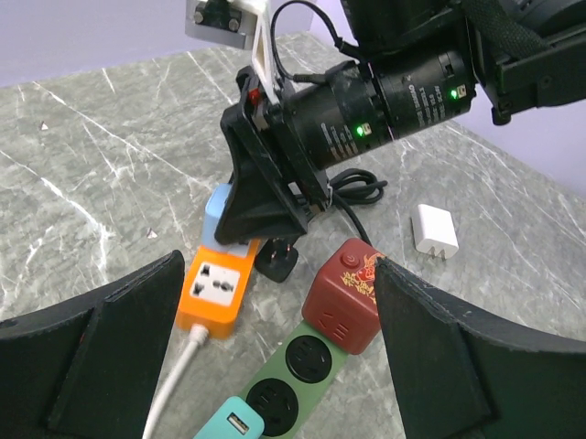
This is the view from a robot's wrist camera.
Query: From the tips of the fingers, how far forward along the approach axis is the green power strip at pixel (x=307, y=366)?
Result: Depth-wise, along the approach, the green power strip at pixel (x=307, y=366) lies in front of the fingers by 5 mm.
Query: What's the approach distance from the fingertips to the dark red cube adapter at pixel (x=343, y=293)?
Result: The approach-axis offset between the TCP and the dark red cube adapter at pixel (x=343, y=293) is 36 mm.
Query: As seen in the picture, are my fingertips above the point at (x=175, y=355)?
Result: Yes.
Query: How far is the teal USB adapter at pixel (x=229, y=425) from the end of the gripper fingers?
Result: Measured at the fingertips, my distance to the teal USB adapter at pixel (x=229, y=425) is 101 mm.
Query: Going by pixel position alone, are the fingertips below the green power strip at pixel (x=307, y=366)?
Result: No.
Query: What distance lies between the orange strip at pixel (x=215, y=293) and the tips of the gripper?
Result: The distance from the fingertips to the orange strip at pixel (x=215, y=293) is 153 mm.
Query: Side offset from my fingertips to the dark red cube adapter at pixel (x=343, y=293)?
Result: The side-to-side move that centers the gripper on the dark red cube adapter at pixel (x=343, y=293) is 41 mm right.
